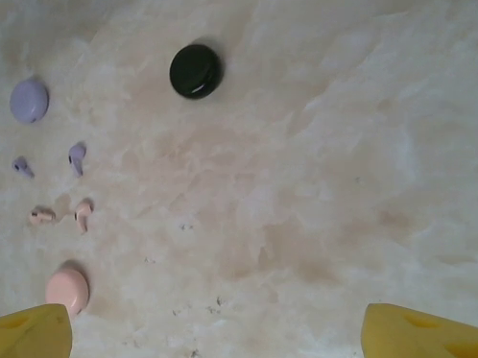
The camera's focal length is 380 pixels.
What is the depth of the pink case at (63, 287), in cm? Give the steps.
Real span ≈ 4.7 cm
Edges: (50, 279), (87, 302)
Apparent span = √((87 - 50)² + (302 - 279)²) = 44 px
Distance from the camera = focal length × real span / apparent span = 380 × 4.7 / 44 = 40.6 cm
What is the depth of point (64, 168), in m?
0.42
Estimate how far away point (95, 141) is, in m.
0.40
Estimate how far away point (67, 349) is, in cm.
9.4
